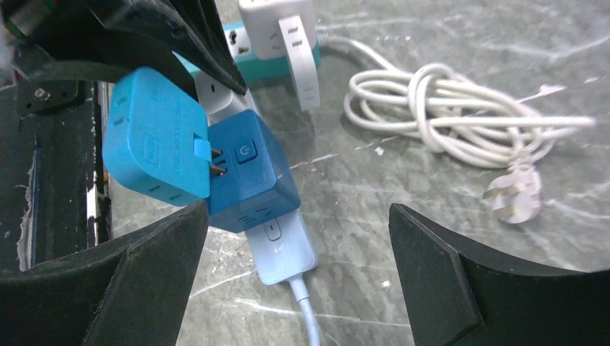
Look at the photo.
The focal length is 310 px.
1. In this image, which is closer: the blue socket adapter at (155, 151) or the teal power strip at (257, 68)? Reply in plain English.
Of the blue socket adapter at (155, 151) and the teal power strip at (257, 68), the shallower in depth is the blue socket adapter.
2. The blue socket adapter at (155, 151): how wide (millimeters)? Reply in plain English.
Edge to edge, the blue socket adapter at (155, 151) spans 50 mm.
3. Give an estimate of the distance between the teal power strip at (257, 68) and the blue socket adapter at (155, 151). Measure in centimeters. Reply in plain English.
In the real scene, the teal power strip at (257, 68) and the blue socket adapter at (155, 151) are separated by 18.5 cm, point to point.
